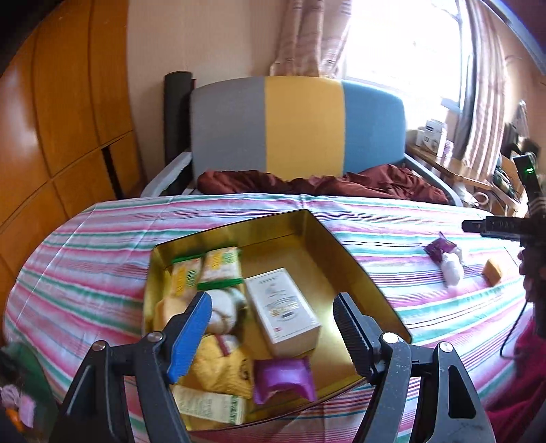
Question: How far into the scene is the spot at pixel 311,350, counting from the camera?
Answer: approx. 22.6 centimeters

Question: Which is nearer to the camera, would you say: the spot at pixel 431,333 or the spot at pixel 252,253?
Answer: the spot at pixel 431,333

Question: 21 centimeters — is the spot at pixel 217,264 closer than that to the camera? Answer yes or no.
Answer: no

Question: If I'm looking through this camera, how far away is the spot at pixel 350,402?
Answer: approx. 16.6 centimeters

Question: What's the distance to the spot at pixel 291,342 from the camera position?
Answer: approx. 18.8 centimeters

